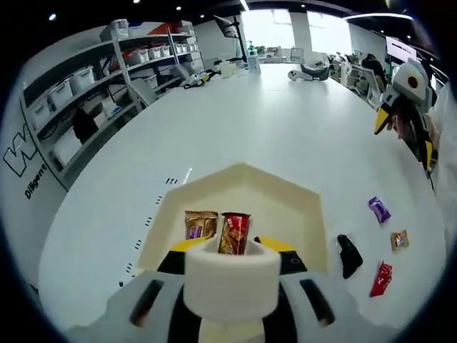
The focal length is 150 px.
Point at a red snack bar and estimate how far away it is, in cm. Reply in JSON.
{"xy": [233, 234], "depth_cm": 14.8}
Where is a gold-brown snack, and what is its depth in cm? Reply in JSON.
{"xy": [200, 223], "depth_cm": 16.4}
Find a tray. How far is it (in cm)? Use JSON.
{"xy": [289, 201], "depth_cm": 17.0}
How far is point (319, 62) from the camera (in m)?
3.313
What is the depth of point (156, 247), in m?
0.147
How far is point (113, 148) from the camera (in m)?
0.463
